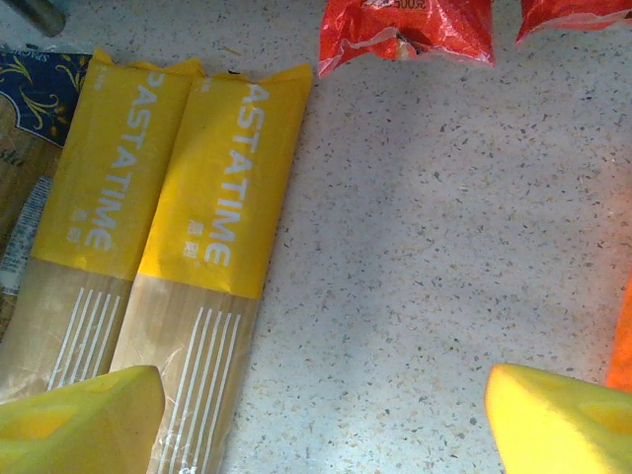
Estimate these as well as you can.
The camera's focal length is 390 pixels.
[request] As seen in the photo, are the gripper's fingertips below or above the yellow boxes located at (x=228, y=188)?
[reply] below
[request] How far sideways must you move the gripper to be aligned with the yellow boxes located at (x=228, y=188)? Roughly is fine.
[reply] 0.06 m to the left
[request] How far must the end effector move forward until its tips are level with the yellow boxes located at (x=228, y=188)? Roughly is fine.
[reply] 0.15 m
